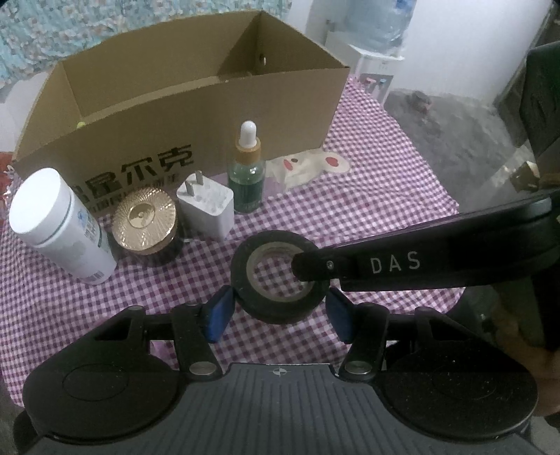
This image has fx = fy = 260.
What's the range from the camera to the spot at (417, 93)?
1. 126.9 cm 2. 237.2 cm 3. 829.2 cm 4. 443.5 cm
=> 1. 126.9 cm
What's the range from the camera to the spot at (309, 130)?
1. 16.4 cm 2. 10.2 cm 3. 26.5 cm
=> 3. 26.5 cm
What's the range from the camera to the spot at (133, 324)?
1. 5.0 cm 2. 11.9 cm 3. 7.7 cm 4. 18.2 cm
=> 3. 7.7 cm
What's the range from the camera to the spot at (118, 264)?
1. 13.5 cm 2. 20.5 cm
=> 2. 20.5 cm
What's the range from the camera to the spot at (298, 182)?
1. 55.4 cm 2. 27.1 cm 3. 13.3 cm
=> 2. 27.1 cm
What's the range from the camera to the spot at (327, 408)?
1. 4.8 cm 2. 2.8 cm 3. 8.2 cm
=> 1. 4.8 cm
